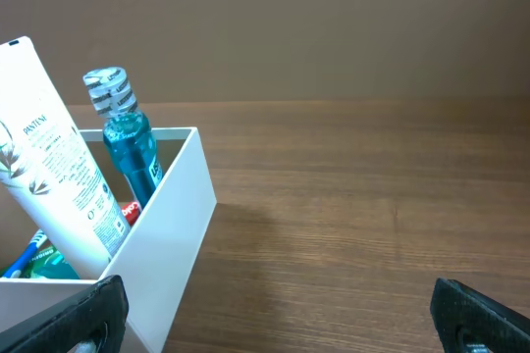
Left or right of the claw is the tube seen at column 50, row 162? Left!
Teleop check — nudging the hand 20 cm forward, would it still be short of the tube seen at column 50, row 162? No.
